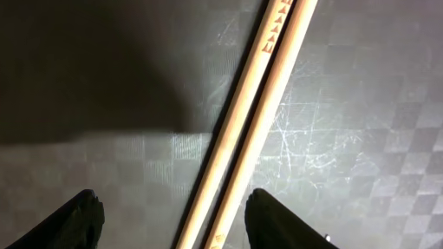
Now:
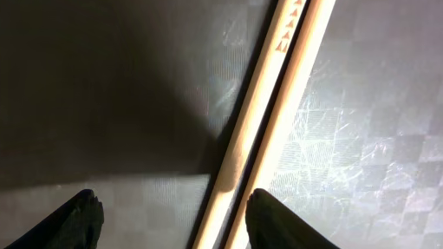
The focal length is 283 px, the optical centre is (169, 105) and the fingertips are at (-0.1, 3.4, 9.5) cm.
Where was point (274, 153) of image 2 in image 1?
[259, 140]
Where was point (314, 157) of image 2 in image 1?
[293, 145]
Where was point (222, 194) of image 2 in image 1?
[213, 176]
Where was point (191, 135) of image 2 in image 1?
[187, 122]
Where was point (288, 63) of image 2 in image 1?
[273, 62]
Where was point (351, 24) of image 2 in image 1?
[329, 32]
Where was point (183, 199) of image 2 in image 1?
[178, 180]
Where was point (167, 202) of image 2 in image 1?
[164, 181]
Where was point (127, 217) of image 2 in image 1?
[128, 194]
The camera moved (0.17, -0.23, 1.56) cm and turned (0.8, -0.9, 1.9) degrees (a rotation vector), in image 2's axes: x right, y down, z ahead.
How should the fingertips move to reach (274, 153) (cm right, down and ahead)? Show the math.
Match in image 1: (259, 140)
Lens distortion: small
With the camera's turn undone = (259, 140) rotated by (-0.8, 0.9, -1.9) degrees = (265, 141)
Parallax in y = 141 − 153 = -12 px
Pixels from centre = 141 − 105 = 36 px
Depth = (focal length × move down − pixels from centre × move ahead) ÷ parallax = (283 × (-0.23) − 36 × 1.56) ÷ (-12) = (-65.09 − 56.16) ÷ (-12) = -121.25 ÷ (-12) = 10.1 cm
Right of the camera = (x − centre x) × depth ÷ focal length = (274 − 169) × 10.1 ÷ 283 = 3.7 cm
Down from the camera = (y − centre y) × depth ÷ focal length = (153 − 105) × 10.1 ÷ 283 = 1.7 cm
Offset = (right, down, depth) − fingertips = (3.7, 1.7, 10.1) − (-0.1, 3.4, 9.5) = (3.8, -1.7, 0.6) cm
Between the fingers? maybe
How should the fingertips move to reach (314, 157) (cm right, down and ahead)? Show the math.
Match in image 1: (293, 145)
Lens distortion: small
With the camera's turn undone = (293, 145) rotated by (-0.8, 0.9, -1.9) degrees = (300, 145)
Parallax in x = 300 − 314 = -14 px
Pixels from centre = 300 − 169 = 131 px
Depth = (focal length × move right − pixels from centre × move ahead) ÷ parallax = (283 × 0.17 − 131 × 1.56) ÷ (-14) = (48.11 − 204.36) ÷ (-14) = -156.25 ÷ (-14) = 11.2 cm
Right of the camera = (x − centre x) × depth ÷ focal length = (314 − 169) × 11.2 ÷ 283 = 5.7 cm
Down from the camera = (y − centre y) × depth ÷ focal length = (157 − 105) × 11.2 ÷ 283 = 2.1 cm
Offset = (right, down, depth) − fingertips = (5.7, 2.1, 11.2) − (-0.1, 3.4, 9.5) = (5.8, -1.3, 1.7) cm
Between the fingers? no
